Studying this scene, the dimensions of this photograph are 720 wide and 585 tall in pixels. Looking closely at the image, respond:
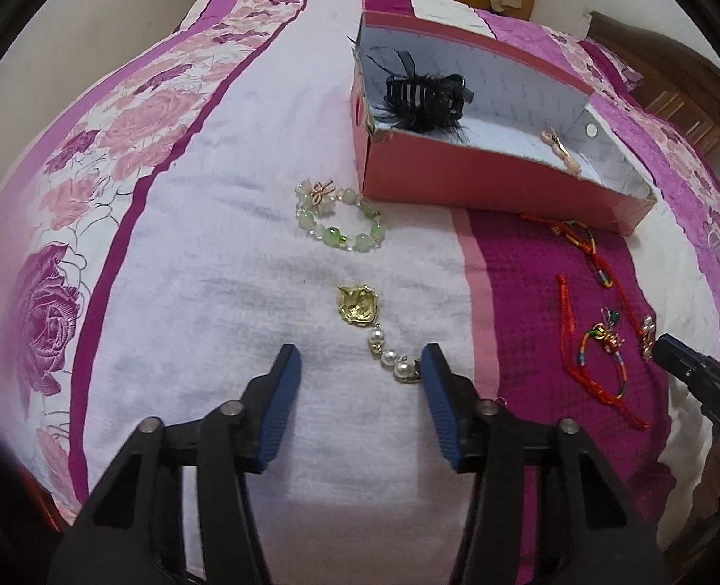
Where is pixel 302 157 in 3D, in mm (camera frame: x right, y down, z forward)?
(-36, -85, 168)

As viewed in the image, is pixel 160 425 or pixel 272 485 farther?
pixel 272 485

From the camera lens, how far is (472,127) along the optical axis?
0.21 metres

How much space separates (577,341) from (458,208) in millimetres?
105

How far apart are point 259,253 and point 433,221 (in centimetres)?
9.3

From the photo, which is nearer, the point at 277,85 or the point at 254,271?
the point at 254,271

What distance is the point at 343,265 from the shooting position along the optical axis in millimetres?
133

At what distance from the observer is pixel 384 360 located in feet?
0.38

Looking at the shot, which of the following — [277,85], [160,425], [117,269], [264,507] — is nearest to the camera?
[160,425]

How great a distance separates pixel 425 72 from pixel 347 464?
0.976 ft

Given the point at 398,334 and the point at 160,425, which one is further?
the point at 398,334

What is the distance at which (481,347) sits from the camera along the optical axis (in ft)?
0.40

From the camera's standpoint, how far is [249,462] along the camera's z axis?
6.3 cm

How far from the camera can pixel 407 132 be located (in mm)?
116

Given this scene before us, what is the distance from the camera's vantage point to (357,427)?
0.10 meters

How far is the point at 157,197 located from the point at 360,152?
13.0 cm

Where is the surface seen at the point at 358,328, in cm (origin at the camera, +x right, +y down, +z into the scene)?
(-0.1, 1.5, 12.1)

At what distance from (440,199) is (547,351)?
0.10 m

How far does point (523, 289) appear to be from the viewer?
0.447 feet

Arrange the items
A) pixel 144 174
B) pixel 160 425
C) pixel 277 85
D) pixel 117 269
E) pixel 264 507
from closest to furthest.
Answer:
pixel 160 425 → pixel 264 507 → pixel 117 269 → pixel 144 174 → pixel 277 85

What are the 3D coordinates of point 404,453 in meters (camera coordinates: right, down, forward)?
(0.018, 0.064, 0.101)

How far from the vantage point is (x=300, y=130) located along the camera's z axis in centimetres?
18.3

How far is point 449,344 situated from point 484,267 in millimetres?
48
